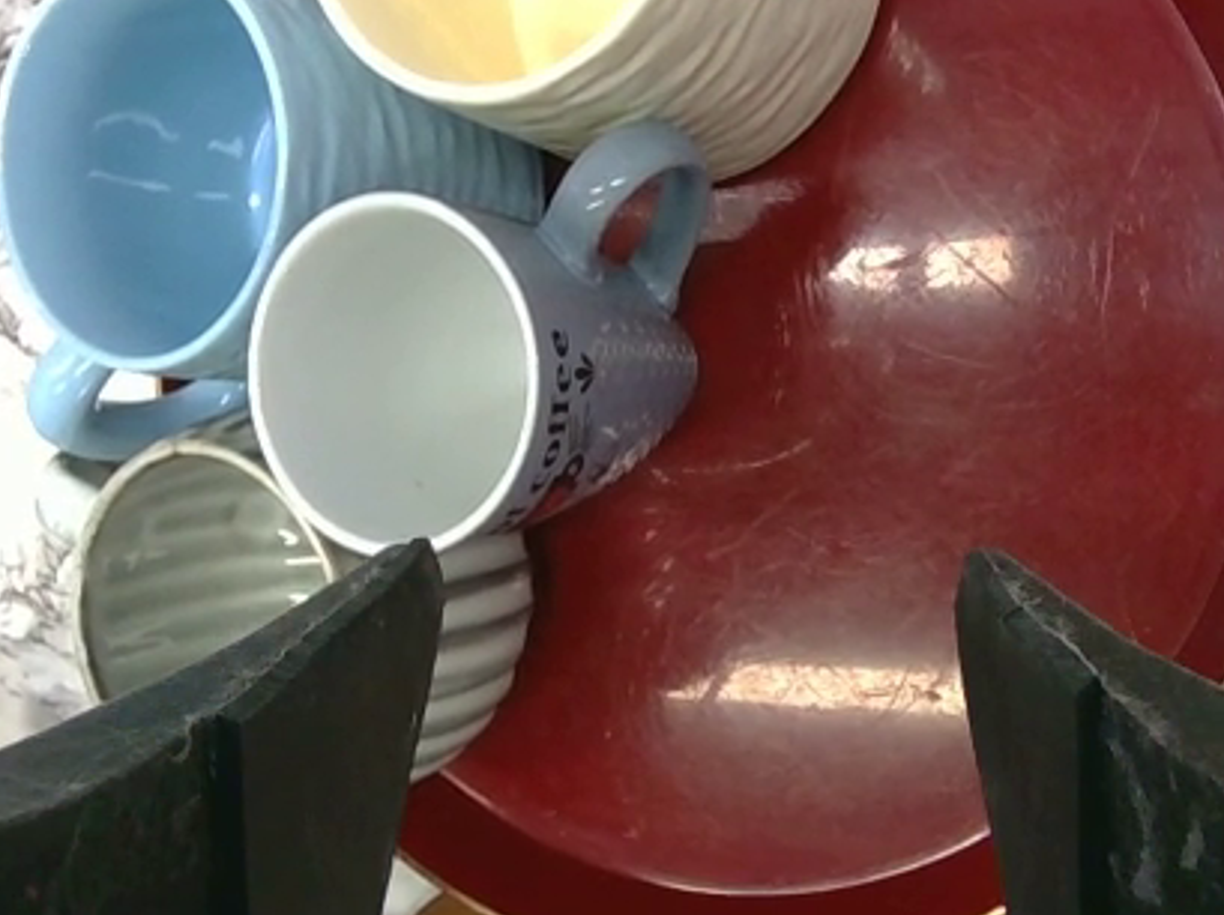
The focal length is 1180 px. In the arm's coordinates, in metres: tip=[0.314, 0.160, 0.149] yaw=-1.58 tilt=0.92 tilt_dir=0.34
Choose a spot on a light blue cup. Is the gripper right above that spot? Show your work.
Light blue cup: pixel (187, 109)
Spot straight below the gripper: (953, 492)
Gap right in the picture ≈ -0.184 m
Gap up in the picture ≈ 0.098 m
Picture right, in the arm's axes = (cos(yaw), sin(yaw)) = (cos(-1.58), sin(-1.58)) = (-0.009, -1.000)
Picture up, in the arm's axes = (-sin(yaw), cos(yaw)) = (1.000, -0.009)
Move = gap right × picture right + gap up × picture up = -0.184 × (-0.009, -1.000) + 0.098 × (1.000, -0.009) = (0.100, 0.183) m
New position = tip + move = (0.314, 0.160) + (0.100, 0.183) = (0.414, 0.343) m
Distance to move = √(0.100² + 0.183²) = 0.209 m
Lined up (within 0.02 m)? 0.209 ≥ 0.02, so no
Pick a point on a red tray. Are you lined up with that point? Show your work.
Red tray: pixel (1013, 312)
Spot straight below the gripper: (953, 492)
Gap right in the picture ≈ 0.014 m
Gap up in the picture ≈ 0.041 m
Picture right, in the arm's axes = (cos(yaw), sin(yaw)) = (cos(-1.58), sin(-1.58)) = (-0.009, -1.000)
Picture up, in the arm's axes = (-sin(yaw), cos(yaw)) = (1.000, -0.009)
Move = gap right × picture right + gap up × picture up = 0.014 × (-0.009, -1.000) + 0.041 × (1.000, -0.009) = (0.041, -0.014) m
New position = tip + move = (0.314, 0.160) + (0.041, -0.014) = (0.355, 0.146) m
Distance to move = √(0.041² + (-0.014)²) = 0.043 m
Lined up (within 0.02 m)? 0.043 ≥ 0.02, so no
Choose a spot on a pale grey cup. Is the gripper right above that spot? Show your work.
Pale grey cup: pixel (196, 548)
Spot straight below the gripper: (953, 492)
Gap right in the picture ≈ -0.187 m
Gap up in the picture ≈ -0.015 m
Picture right, in the arm's axes = (cos(yaw), sin(yaw)) = (cos(-1.58), sin(-1.58)) = (-0.009, -1.000)
Picture up, in the arm's axes = (-sin(yaw), cos(yaw)) = (1.000, -0.009)
Move = gap right × picture right + gap up × picture up = -0.187 × (-0.009, -1.000) + (-0.015) × (1.000, -0.009) = (-0.013, 0.187) m
New position = tip + move = (0.314, 0.160) + (-0.013, 0.187) = (0.301, 0.347) m
Distance to move = √((-0.013)² + 0.187²) = 0.187 m
Lined up (within 0.02 m)? 0.187 ≥ 0.02, so no
